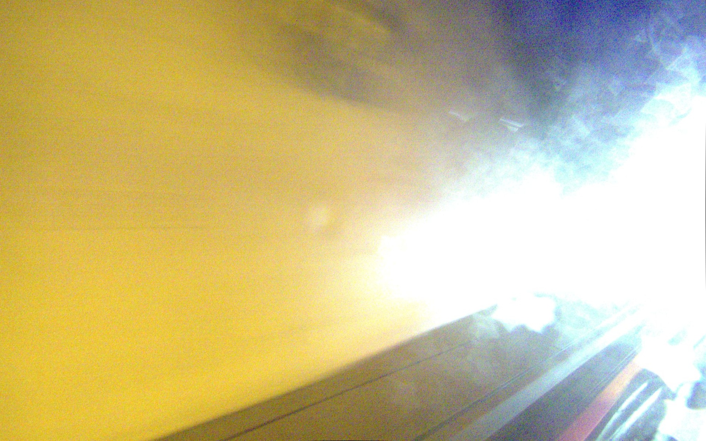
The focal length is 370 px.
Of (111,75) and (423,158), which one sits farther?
(423,158)

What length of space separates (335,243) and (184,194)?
4.57ft

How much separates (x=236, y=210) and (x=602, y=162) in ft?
84.0

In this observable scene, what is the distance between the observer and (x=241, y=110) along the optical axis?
2737 mm

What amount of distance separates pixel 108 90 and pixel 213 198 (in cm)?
88

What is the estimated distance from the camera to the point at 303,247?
3100 mm

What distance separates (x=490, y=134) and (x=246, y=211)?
15.3ft

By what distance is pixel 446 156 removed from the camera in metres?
4.99

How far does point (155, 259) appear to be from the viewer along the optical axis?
2.32 meters

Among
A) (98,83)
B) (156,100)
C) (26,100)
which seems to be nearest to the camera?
(26,100)

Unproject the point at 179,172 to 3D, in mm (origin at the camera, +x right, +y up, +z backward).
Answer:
(-1144, 283, -2477)

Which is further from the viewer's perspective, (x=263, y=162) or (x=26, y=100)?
(x=263, y=162)

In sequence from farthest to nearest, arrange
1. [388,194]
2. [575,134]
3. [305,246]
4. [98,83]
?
[575,134], [388,194], [305,246], [98,83]

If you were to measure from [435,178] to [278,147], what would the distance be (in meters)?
2.51

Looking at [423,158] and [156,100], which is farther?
[423,158]

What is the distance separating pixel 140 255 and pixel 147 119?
835 mm

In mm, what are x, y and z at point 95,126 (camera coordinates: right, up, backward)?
(-1493, 507, -2153)

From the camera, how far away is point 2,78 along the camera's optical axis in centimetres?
187

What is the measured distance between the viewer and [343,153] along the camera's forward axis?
355cm

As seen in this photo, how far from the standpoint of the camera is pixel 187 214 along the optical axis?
98.6 inches

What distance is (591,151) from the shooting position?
2189 cm

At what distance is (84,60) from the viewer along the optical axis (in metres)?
2.11

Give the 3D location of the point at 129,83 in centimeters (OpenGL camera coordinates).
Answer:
(-134, 78, -224)
